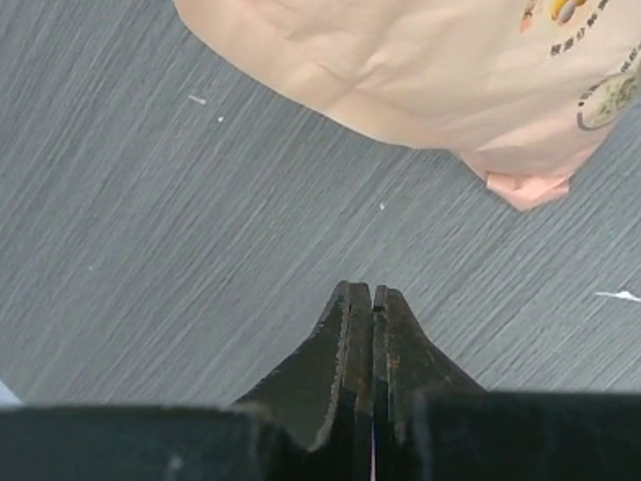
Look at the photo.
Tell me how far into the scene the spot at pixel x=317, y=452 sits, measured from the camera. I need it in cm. 4.4
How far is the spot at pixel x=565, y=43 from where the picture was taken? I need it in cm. 17.8
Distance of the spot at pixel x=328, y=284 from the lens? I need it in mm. 350
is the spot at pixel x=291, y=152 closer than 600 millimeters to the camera yes
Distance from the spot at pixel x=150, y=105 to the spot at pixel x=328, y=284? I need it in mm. 143
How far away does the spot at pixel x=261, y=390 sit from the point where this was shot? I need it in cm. 8.6
